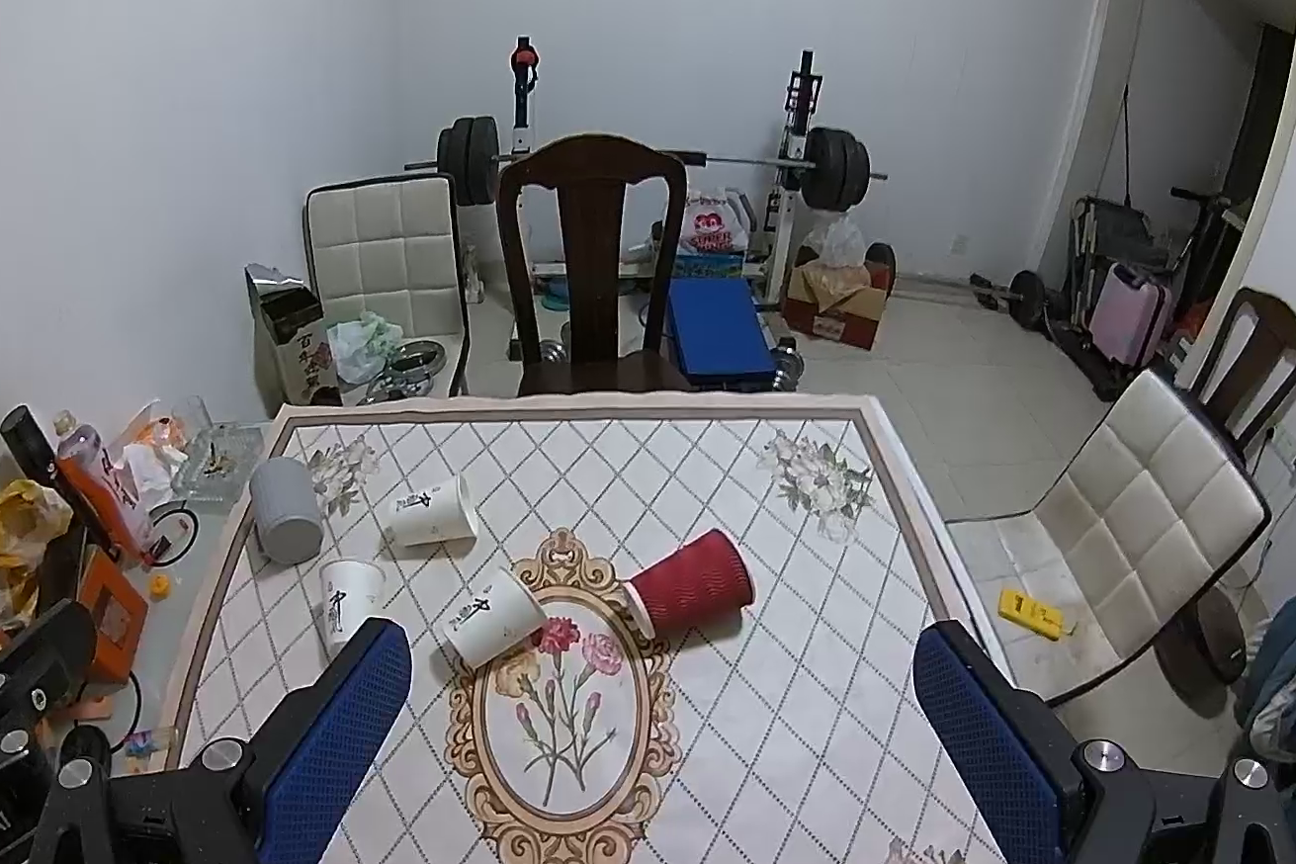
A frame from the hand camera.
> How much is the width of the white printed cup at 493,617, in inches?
2.4
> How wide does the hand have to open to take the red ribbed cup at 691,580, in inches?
4.2
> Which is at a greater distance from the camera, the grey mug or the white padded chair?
white padded chair
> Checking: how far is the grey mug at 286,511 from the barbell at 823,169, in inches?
80.3
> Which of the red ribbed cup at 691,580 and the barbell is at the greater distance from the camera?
barbell
